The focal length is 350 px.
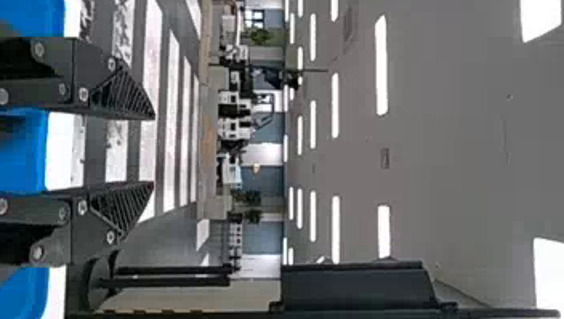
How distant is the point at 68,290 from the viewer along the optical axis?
1853 millimetres

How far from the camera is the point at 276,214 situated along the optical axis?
9066 mm

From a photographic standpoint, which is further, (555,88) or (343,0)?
(343,0)

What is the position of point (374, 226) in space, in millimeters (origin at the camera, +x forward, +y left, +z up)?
(4608, -1192, -875)

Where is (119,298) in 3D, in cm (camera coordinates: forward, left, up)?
(232.1, 111.1, -95.3)

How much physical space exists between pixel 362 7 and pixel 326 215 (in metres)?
4.04

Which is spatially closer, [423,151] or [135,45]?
[135,45]

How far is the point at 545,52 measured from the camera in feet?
6.61

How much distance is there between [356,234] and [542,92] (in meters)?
3.60

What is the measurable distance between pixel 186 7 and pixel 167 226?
326.3cm

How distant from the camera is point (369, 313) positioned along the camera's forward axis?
154.7 centimetres

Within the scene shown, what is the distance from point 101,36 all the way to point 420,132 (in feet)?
9.44

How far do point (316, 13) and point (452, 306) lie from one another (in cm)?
751.1

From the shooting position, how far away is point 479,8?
256.0 centimetres

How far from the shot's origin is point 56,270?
446 mm

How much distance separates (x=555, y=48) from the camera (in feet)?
6.41

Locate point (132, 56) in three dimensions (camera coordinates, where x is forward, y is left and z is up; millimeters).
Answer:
(2840, 1269, 870)

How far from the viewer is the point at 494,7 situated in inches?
95.03

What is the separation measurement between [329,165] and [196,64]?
10.539 feet

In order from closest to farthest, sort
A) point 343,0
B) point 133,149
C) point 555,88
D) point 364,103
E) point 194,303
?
point 555,88
point 194,303
point 133,149
point 364,103
point 343,0

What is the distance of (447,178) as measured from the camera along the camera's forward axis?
2.97 metres

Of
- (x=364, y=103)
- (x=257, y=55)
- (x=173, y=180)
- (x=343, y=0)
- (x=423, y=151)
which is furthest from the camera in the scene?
(x=257, y=55)

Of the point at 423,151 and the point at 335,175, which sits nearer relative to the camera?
the point at 423,151
